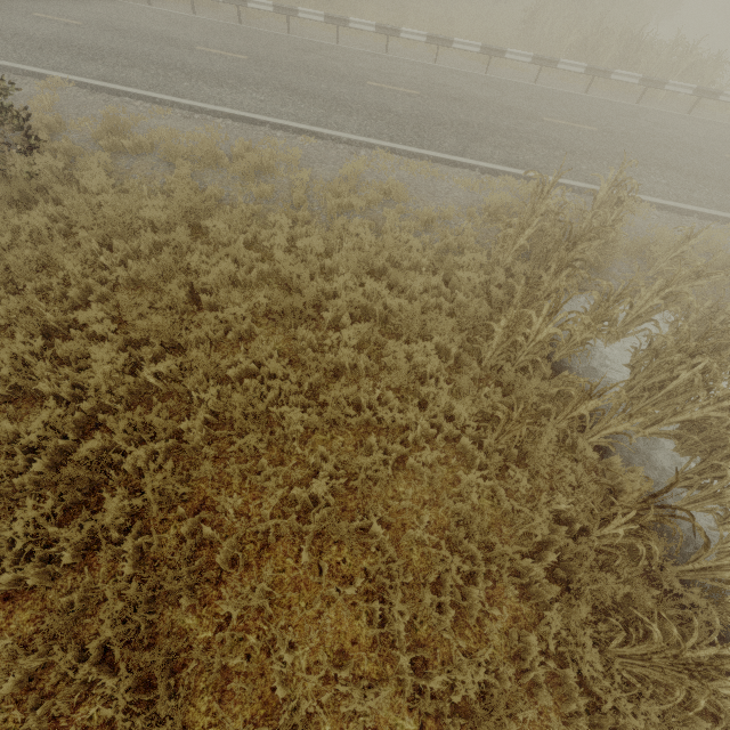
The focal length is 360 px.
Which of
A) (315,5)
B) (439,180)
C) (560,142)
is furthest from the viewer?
(315,5)

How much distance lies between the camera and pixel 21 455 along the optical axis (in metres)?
4.50

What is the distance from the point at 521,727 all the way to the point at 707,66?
75.1ft

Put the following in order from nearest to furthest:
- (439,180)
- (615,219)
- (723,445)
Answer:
(723,445)
(615,219)
(439,180)

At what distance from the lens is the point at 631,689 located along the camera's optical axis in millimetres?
3865

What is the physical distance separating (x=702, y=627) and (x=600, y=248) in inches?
243

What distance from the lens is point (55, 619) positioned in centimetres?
358

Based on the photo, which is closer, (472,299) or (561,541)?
(561,541)

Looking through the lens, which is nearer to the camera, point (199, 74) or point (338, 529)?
point (338, 529)

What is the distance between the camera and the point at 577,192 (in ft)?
32.0

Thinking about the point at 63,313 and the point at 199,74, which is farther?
the point at 199,74

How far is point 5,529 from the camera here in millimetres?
4039

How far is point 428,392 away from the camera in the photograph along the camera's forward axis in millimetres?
5727

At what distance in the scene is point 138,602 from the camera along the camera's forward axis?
381cm

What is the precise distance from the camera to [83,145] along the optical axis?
870cm

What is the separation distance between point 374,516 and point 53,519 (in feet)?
12.4

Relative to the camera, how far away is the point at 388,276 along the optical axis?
7.19 m

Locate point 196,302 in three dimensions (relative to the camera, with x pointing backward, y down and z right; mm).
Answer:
(-6527, -1112, -3009)

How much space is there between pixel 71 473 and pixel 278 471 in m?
2.31

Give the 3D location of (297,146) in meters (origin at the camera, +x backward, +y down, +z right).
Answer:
(-8.78, -5.26, -1.63)

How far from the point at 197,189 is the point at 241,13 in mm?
13995

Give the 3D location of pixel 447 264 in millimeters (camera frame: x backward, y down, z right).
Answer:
(-7281, -2014, 1650)

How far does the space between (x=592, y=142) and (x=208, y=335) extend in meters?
12.6
